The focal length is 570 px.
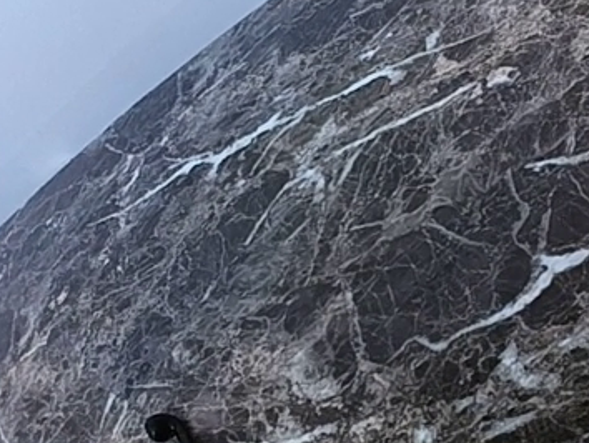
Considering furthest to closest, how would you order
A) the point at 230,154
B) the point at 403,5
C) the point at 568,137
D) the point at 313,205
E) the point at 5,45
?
the point at 5,45 → the point at 230,154 → the point at 403,5 → the point at 313,205 → the point at 568,137

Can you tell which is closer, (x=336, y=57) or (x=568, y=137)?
(x=568, y=137)

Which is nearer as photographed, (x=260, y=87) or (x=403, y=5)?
(x=403, y=5)

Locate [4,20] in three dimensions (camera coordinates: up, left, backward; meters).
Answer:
(0.177, 0.264, -0.448)

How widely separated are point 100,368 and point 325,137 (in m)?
0.201

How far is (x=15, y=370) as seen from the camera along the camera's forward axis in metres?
0.417

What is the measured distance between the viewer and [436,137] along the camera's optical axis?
0.264 meters

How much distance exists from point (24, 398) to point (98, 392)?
10.5 cm

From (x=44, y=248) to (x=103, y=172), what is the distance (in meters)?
0.091

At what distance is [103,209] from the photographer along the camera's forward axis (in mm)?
439

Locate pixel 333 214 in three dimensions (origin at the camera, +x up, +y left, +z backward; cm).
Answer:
(0.4, -1.9, -28.2)

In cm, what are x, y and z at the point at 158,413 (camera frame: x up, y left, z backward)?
(-9.9, 7.1, -27.8)

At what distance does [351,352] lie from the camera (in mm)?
237

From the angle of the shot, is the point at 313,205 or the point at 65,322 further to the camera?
the point at 65,322

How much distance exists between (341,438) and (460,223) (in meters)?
0.102

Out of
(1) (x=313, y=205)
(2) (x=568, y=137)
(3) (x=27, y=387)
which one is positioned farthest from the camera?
(3) (x=27, y=387)

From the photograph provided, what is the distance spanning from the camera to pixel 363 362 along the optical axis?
0.232 metres

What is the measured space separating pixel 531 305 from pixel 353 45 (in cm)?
20.5

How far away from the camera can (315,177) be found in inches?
11.95

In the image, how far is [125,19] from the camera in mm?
470

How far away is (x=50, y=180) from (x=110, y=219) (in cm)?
16.7

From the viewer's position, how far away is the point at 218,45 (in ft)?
1.474

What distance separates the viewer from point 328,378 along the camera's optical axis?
0.780ft
